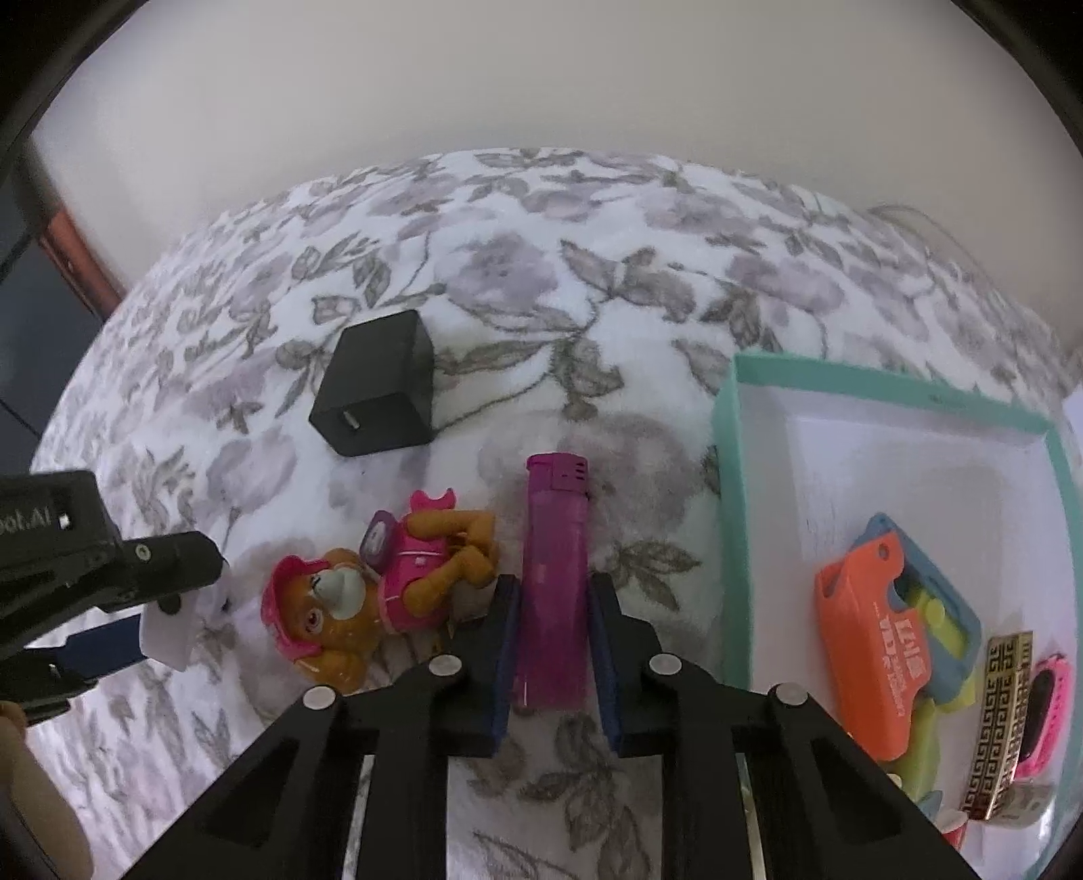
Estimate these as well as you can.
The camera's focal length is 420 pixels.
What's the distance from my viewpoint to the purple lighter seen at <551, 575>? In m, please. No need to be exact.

About 0.12 m

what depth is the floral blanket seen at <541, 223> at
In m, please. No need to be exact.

About 0.22 m

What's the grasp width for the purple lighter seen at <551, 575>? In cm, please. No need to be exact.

About 2 cm

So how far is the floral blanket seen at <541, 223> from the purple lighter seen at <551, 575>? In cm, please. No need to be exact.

About 20 cm

